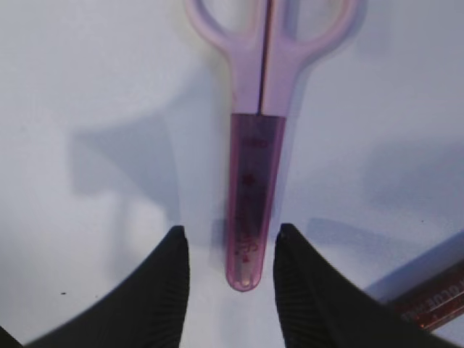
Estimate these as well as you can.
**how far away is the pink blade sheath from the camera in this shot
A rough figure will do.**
around 12 cm

